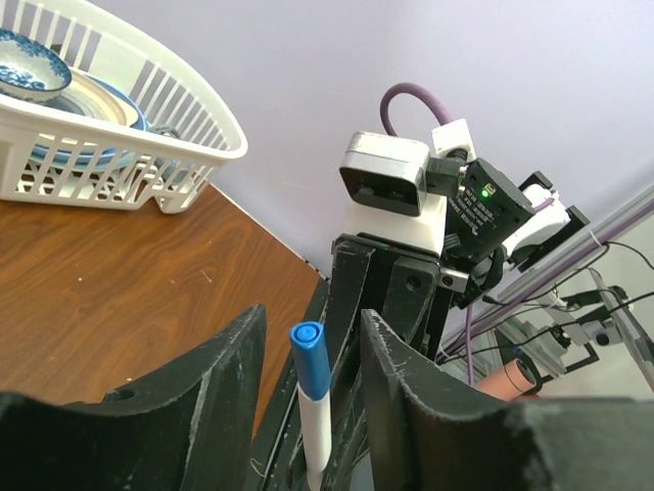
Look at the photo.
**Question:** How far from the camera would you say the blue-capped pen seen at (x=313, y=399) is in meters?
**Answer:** Approximately 0.15 m

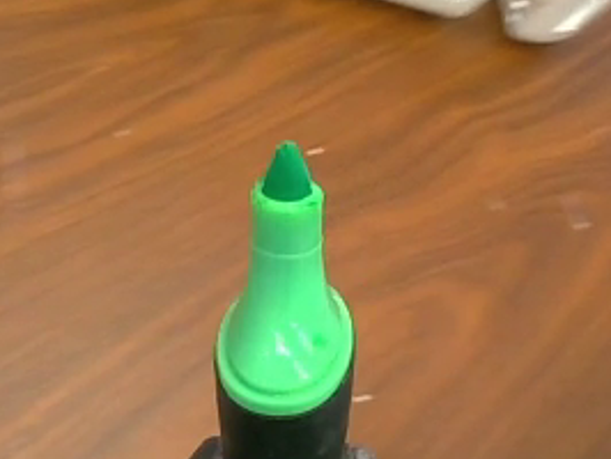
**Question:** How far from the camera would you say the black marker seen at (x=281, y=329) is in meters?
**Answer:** Approximately 0.10 m

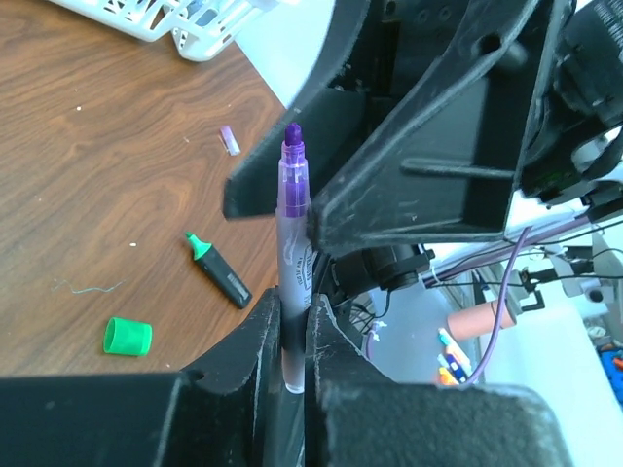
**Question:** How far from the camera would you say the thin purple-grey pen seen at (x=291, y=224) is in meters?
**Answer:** Approximately 0.11 m

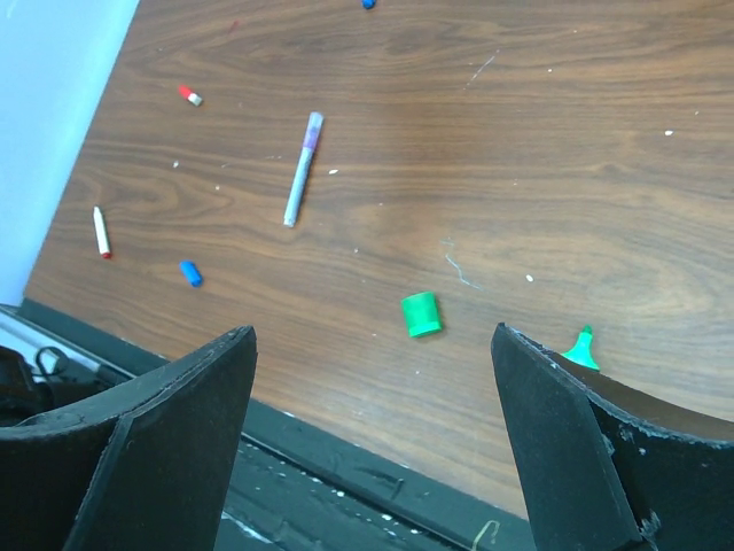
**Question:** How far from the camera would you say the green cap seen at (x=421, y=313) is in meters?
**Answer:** Approximately 0.35 m

